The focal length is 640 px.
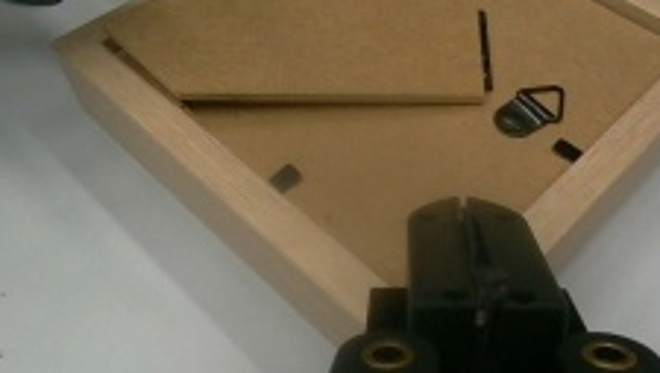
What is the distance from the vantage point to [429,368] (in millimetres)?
63

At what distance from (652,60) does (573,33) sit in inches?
0.81

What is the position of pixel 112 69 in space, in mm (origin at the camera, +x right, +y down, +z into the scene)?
(-50, -27, 156)

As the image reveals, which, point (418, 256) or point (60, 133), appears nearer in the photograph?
point (418, 256)

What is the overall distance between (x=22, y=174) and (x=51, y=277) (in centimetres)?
3.5

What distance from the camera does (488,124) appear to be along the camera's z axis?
0.141m

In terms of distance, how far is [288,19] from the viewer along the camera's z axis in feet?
0.535

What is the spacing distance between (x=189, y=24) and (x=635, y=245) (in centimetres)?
12.2

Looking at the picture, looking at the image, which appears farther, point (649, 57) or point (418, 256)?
point (649, 57)

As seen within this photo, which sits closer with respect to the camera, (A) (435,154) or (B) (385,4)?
(A) (435,154)

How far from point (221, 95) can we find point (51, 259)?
58mm

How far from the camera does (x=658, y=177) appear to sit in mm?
162

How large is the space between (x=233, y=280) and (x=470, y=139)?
0.064 metres

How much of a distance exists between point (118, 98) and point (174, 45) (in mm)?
19

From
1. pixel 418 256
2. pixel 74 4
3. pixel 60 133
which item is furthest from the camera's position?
pixel 74 4

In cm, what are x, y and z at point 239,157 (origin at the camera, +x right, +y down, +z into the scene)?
(-1.9, -0.6, 14.0)

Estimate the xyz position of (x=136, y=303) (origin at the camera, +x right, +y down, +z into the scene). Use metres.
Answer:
(-0.044, 0.027, 0.150)

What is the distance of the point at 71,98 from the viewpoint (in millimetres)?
194

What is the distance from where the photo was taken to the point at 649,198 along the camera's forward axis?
15.8 cm

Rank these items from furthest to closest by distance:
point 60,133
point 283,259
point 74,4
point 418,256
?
point 74,4, point 60,133, point 283,259, point 418,256

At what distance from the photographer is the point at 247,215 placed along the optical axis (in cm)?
12.8

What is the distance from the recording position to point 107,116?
0.165m

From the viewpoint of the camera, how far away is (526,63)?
15.3 centimetres
